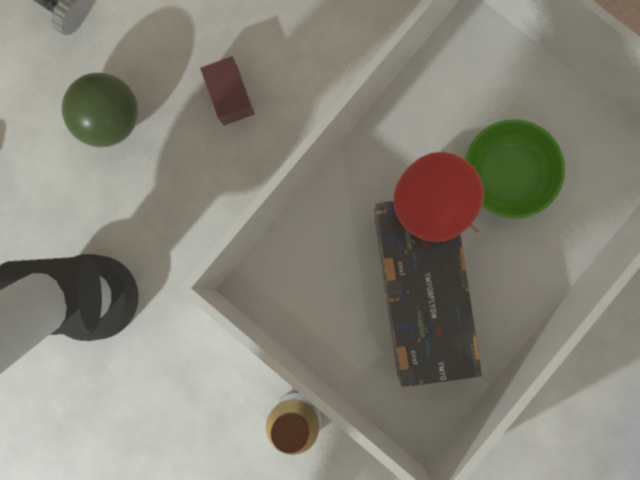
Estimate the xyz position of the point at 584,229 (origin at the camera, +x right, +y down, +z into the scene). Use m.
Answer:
(0.240, -0.010, 0.732)

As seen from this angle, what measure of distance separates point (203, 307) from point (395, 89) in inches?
11.02

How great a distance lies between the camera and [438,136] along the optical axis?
0.744 metres

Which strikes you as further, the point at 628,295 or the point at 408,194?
the point at 628,295

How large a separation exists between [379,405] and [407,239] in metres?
0.159

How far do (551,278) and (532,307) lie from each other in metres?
0.032

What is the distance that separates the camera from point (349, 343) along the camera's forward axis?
0.732 m

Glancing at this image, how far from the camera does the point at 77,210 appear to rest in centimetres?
75.3

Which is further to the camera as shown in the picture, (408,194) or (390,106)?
(390,106)

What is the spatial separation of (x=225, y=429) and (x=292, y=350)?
0.309 feet

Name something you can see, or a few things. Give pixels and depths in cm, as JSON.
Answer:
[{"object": "bottle", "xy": [293, 424], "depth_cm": 63.1}, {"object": "box", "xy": [426, 304], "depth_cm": 67.2}]

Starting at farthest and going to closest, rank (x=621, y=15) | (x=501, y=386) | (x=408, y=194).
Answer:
(x=621, y=15)
(x=501, y=386)
(x=408, y=194)

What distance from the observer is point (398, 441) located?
0.724 metres

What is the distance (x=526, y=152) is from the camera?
28.92 inches

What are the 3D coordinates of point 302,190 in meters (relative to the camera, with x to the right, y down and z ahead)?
(-0.016, -0.046, 0.744)

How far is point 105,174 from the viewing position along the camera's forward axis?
0.755 metres

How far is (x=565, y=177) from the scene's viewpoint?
737mm

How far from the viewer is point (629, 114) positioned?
736 mm
